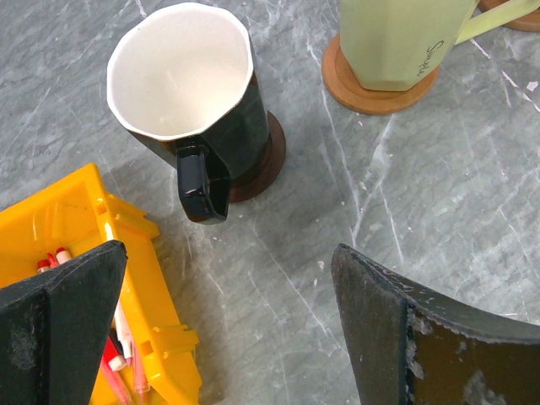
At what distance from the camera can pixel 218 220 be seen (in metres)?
0.205

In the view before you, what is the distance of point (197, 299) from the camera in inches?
10.76

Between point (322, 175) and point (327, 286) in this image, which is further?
point (322, 175)

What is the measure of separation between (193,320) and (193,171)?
0.135 m

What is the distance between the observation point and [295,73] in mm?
316

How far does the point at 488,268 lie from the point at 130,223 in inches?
9.53

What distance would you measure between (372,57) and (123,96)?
6.29 inches

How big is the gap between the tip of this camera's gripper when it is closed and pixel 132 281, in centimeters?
8.8

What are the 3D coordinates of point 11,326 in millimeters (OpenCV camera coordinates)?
(-54, 26, 71)

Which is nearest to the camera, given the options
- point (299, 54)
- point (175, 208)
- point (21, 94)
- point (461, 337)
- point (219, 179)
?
point (461, 337)

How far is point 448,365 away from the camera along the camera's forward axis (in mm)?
68

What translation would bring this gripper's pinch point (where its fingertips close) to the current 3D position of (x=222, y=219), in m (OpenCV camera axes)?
(-0.009, -0.009, 0.058)

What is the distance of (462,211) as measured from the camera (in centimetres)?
26.6

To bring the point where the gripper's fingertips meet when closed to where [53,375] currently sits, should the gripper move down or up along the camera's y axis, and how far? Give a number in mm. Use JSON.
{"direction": "down", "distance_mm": 26}

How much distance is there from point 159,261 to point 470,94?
0.274 meters

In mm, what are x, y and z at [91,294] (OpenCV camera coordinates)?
(-57, 29, 111)

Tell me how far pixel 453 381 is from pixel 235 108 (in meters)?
0.149

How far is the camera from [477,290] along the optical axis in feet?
0.821

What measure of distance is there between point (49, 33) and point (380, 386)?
1.474 feet

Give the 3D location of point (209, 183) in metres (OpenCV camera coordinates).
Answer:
(-0.033, -0.010, 0.193)

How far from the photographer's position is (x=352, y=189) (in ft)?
0.922

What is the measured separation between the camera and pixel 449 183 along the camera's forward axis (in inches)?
10.72

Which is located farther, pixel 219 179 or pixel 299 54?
pixel 299 54

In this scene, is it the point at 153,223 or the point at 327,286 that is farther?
the point at 153,223

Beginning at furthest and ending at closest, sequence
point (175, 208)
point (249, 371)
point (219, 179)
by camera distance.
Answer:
point (175, 208) > point (249, 371) > point (219, 179)

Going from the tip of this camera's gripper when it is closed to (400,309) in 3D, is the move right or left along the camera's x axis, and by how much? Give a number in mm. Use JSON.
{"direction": "right", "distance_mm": 49}

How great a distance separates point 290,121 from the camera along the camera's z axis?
30.4cm
